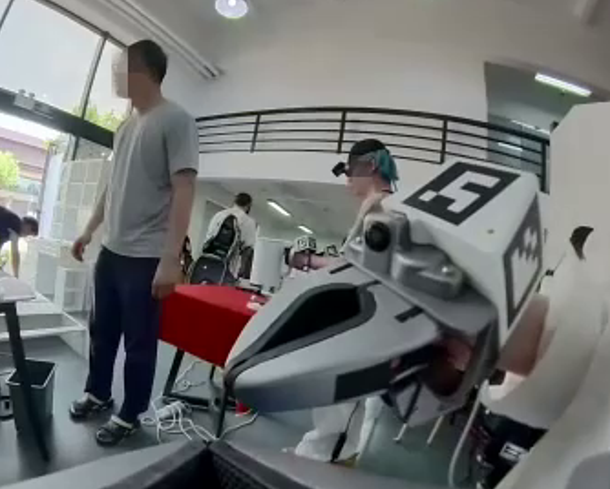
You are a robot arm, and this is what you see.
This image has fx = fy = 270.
(1) Could you estimate how far point [92, 435] is from the camera? Answer in metres.
Solution: I'd estimate 0.85 m.
(2) how far apart point [377, 79] and point [10, 112]
Answer in metres.
Solution: I get 5.37 m.
(3) camera distance: point [243, 159] less than point [50, 460]? Return a boolean.
Solution: false
(4) Estimate depth: point [0, 332]. Answer in metres.
Solution: 1.12 m or so.
(5) Guess how far point [103, 141] is from the lens. Answer in metres.
Solution: Looks like 3.77 m.
(6) Of point [377, 79] and point [10, 112], which one is farther from the camera?
Solution: Point [377, 79] is the farther one.
